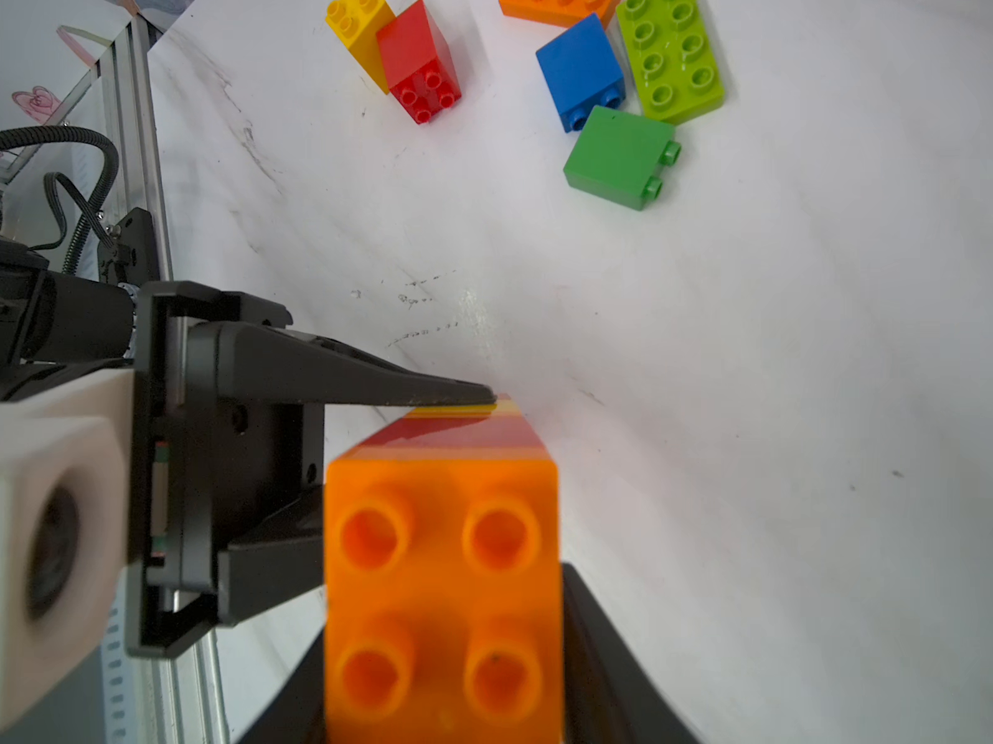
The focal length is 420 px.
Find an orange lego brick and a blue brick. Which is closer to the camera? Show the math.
Orange lego brick: at (442, 545), depth: about 5.9 cm
Blue brick: at (583, 76), depth: about 19.6 cm
Comparison: 5.9 < 19.6
Closer to the camera: orange lego brick
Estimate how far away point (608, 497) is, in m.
0.186
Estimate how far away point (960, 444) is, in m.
0.142
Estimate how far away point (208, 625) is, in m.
0.115
